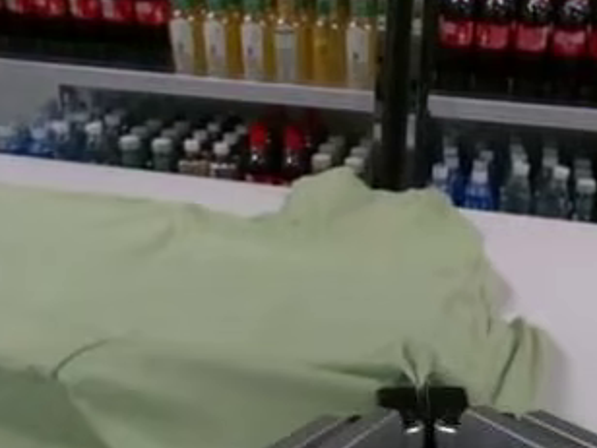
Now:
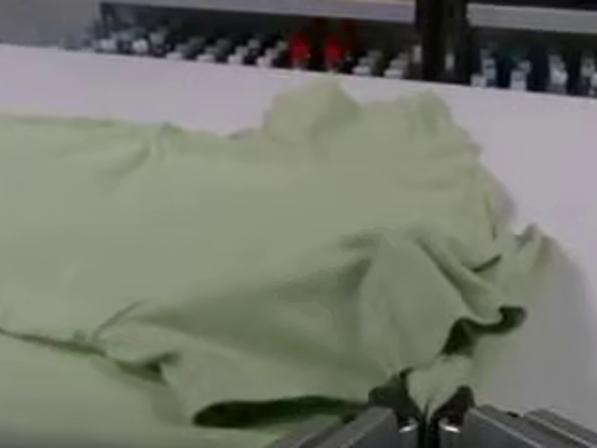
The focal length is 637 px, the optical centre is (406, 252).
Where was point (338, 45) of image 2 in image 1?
[298, 131]
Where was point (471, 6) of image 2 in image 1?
[432, 98]
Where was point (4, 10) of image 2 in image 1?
out of view
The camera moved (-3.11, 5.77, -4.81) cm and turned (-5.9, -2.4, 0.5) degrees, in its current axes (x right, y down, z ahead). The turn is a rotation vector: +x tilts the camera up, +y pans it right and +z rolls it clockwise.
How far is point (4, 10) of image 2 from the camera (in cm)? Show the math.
Same point in image 1: out of view, so can't triangulate
Depth by eye ≈ 139.6 cm
